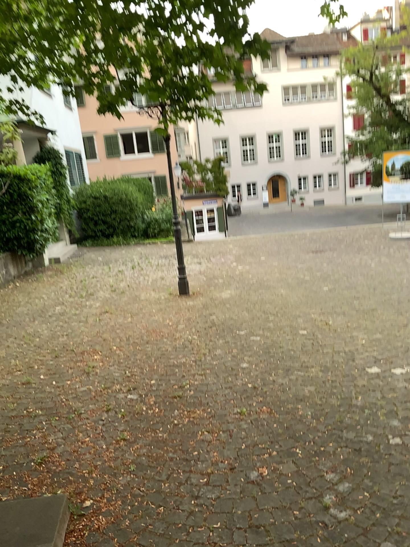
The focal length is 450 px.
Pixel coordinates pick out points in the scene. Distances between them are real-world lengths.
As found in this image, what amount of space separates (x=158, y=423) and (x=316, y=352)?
1775 millimetres

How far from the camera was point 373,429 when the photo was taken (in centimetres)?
282

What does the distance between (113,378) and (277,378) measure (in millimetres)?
1453

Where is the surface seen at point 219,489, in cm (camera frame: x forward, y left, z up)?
(239, -7, -114)

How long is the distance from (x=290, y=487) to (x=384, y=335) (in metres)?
2.62

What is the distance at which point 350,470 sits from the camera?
245 cm

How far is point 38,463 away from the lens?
281cm

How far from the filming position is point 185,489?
2.42m

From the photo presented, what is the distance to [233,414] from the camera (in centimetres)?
320

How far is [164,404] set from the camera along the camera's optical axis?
346 centimetres

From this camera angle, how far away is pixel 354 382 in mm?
3521

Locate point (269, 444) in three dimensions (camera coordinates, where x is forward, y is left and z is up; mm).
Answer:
(2770, -385, -1050)

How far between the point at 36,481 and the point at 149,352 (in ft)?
6.88

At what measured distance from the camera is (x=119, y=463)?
271 centimetres

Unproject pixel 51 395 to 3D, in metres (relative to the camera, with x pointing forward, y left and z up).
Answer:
(3.80, 1.29, -1.03)

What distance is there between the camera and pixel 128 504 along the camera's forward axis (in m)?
2.34
